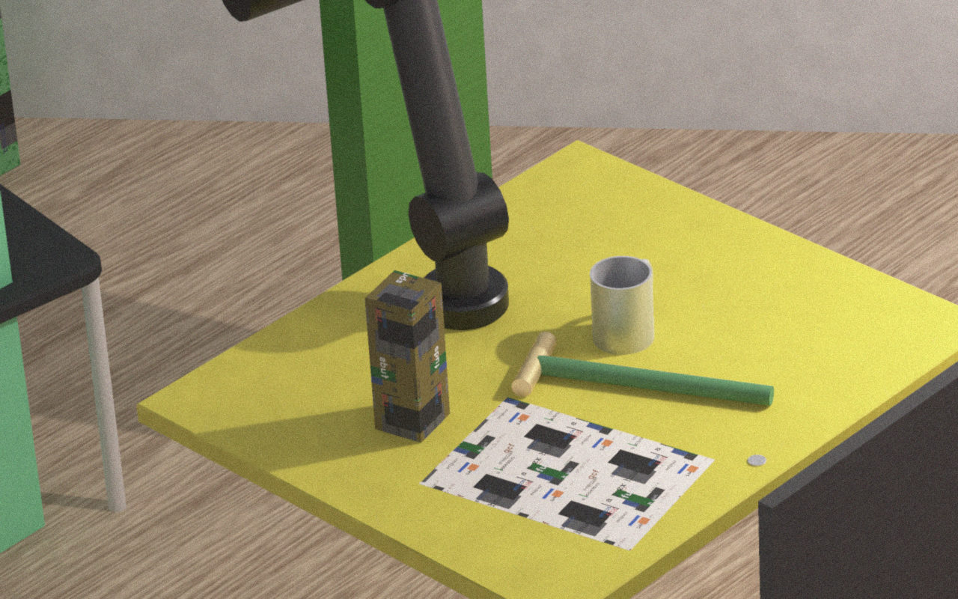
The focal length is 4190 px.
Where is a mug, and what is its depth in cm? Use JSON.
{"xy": [622, 305], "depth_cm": 529.8}
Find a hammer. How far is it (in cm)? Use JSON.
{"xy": [629, 376], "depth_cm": 526.1}
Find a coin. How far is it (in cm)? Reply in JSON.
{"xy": [757, 460], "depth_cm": 512.6}
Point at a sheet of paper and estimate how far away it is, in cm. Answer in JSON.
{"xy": [568, 473], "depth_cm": 512.7}
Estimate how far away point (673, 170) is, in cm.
738.9
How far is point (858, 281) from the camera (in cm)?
545.5
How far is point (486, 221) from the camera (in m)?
5.35
